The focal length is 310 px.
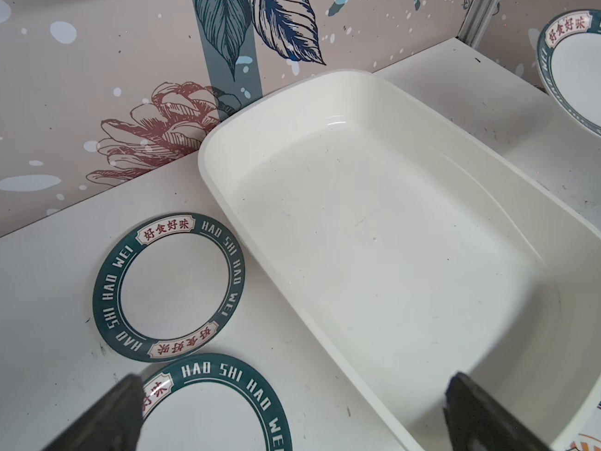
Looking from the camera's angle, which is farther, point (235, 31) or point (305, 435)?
point (235, 31)

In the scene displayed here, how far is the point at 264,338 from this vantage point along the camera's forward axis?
1.219 ft

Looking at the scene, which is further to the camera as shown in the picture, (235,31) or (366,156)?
(366,156)

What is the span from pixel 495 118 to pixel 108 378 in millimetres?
715

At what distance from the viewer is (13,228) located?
1.436ft

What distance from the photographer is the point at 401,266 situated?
16.54 inches

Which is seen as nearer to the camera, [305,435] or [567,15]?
[305,435]

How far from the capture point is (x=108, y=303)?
0.37m

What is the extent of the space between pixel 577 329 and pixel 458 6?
0.67 m

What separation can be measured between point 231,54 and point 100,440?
48.6cm

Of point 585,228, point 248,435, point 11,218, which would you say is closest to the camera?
point 248,435

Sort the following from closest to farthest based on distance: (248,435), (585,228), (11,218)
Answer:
(248,435) < (585,228) < (11,218)

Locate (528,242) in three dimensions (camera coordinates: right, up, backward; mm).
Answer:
(302, -19, -421)

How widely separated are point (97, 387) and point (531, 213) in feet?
1.79

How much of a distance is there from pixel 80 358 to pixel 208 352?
0.15m

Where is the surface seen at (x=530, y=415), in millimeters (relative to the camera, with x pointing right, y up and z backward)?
(213, -164, -303)

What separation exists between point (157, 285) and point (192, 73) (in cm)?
28.5

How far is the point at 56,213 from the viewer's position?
1.450ft

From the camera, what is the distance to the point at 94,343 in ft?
1.18

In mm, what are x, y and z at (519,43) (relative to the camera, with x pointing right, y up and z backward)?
(490, 382, -690)

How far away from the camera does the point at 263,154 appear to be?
0.49 meters

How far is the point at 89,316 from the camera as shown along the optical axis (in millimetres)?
375

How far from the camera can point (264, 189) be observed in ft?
1.54
